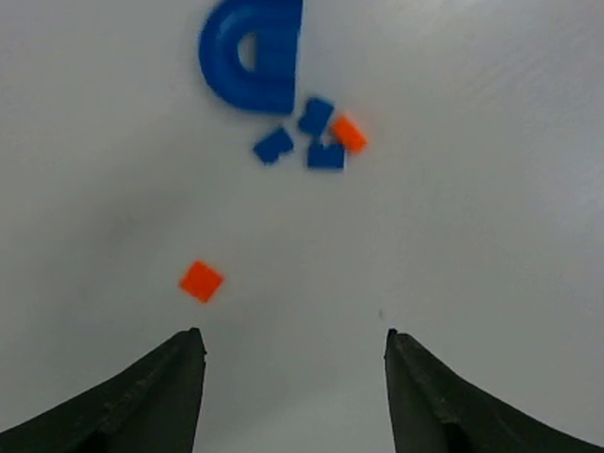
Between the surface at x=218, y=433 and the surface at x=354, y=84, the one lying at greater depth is the surface at x=218, y=433.
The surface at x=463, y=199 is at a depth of 10.1 inches.
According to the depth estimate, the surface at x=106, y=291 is 10.9 inches from the camera.
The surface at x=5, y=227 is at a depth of 10.7 inches.
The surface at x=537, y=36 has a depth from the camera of 9.4 inches.
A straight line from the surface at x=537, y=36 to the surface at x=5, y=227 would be 9.8 inches long.
